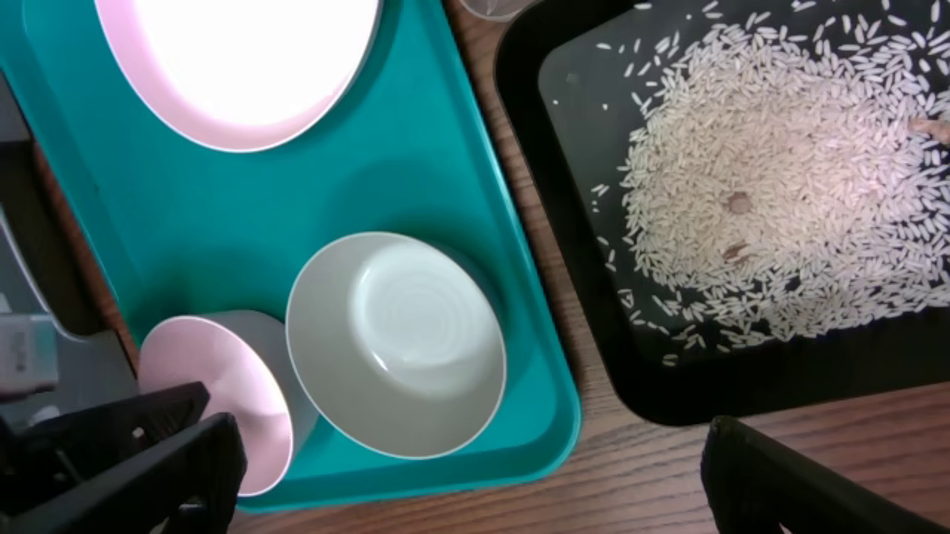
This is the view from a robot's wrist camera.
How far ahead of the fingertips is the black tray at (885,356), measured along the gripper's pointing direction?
9.2 centimetres ahead.
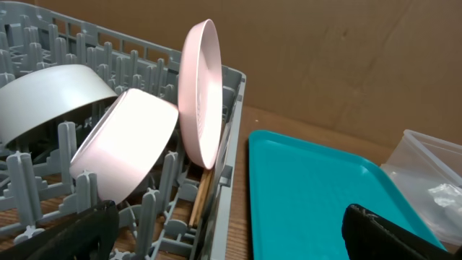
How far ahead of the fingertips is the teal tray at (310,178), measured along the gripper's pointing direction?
26.9 centimetres ahead.
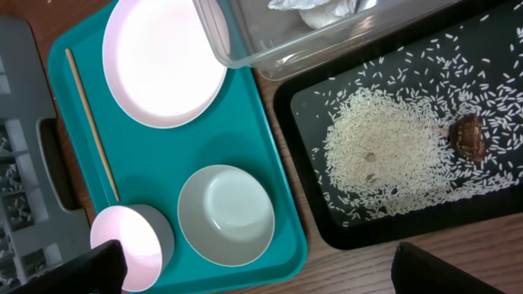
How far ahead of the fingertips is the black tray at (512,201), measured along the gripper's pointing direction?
15.0 centimetres ahead.
